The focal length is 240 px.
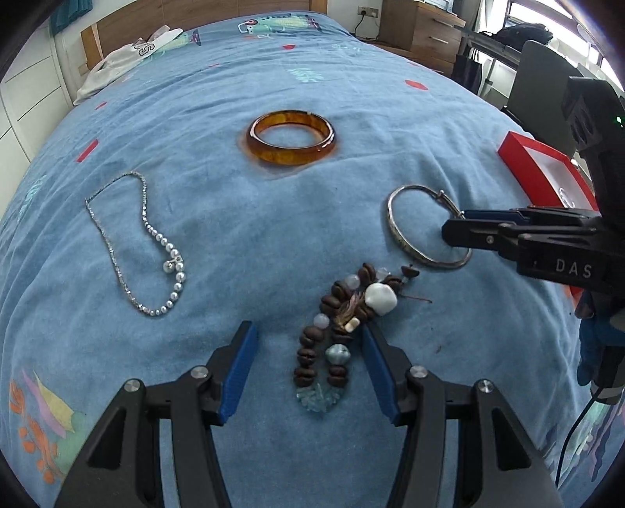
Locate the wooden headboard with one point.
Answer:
(156, 15)

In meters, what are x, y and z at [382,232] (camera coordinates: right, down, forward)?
(0.044, -0.019, 0.139)

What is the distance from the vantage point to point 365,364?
107mm

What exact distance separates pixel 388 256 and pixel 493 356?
91 millimetres

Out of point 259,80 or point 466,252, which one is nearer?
point 466,252

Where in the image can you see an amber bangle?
(291, 136)

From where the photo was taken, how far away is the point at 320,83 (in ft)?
0.88

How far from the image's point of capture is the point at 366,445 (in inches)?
3.47

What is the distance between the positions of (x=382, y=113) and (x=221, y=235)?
8.56 inches

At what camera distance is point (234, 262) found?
127 millimetres

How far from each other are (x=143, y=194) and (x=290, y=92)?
208 mm

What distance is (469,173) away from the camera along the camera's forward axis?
0.17m

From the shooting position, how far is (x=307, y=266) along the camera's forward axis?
0.13 m

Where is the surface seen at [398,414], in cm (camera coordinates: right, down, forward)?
(2.8, 4.8, 6.1)

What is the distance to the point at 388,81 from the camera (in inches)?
11.92

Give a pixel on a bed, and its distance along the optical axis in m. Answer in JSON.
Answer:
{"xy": [219, 218], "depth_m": 0.140}

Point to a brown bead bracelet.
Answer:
(344, 312)

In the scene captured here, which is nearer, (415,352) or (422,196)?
(415,352)

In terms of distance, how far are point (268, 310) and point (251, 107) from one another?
8.56 inches

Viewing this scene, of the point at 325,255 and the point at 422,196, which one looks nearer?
the point at 325,255

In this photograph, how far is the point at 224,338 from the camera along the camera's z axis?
109 mm
